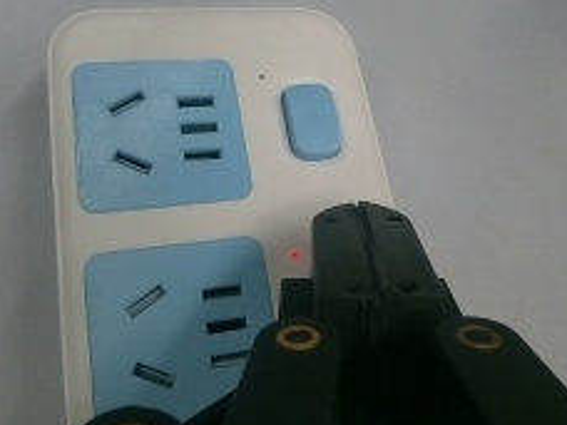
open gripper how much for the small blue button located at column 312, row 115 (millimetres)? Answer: The breadth of the small blue button located at column 312, row 115 is about 11 mm.
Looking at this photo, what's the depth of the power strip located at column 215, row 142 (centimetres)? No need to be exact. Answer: The z-distance from the camera to the power strip located at column 215, row 142 is 12 cm.
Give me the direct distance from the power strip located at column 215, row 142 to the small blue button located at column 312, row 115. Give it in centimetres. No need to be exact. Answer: The distance of the power strip located at column 215, row 142 from the small blue button located at column 312, row 115 is about 2 cm.
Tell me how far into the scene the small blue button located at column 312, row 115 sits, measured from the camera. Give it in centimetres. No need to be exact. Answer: The camera is separated from the small blue button located at column 312, row 115 by 12 cm.
